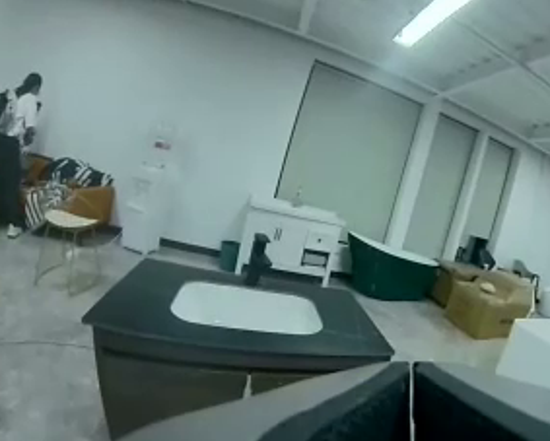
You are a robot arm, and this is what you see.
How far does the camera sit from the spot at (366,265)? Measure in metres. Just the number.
3.3
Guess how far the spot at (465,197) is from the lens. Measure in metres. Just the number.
3.7
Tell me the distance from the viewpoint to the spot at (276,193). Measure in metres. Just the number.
3.8
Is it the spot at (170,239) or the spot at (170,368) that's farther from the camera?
spot at (170,239)
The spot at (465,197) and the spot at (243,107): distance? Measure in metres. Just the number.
3.3
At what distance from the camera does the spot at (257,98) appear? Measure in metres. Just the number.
3.6
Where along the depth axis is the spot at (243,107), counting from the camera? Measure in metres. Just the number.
3.6
